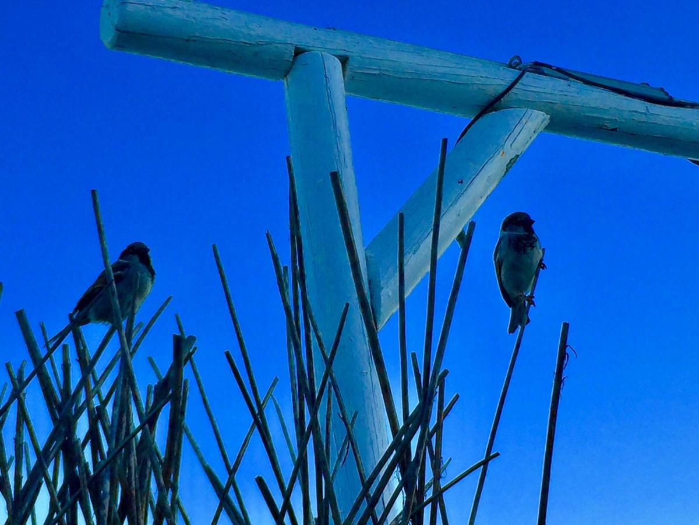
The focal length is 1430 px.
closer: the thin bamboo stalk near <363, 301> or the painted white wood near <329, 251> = the thin bamboo stalk
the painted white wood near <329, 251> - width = 0.08 m
